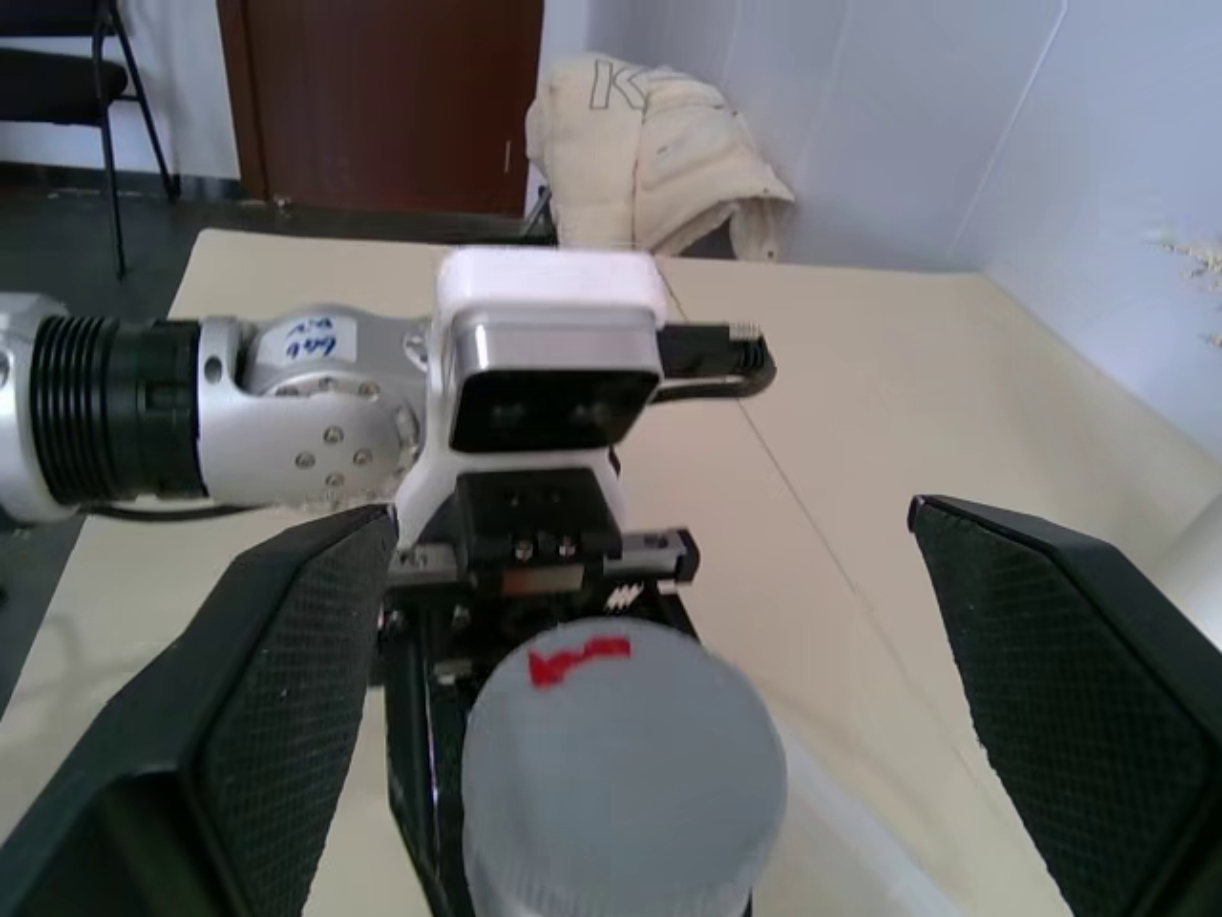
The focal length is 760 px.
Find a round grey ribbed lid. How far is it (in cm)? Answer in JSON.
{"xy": [627, 767], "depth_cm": 10.6}
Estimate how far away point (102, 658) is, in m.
0.32
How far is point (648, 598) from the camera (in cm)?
18.5
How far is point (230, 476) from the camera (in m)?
0.22
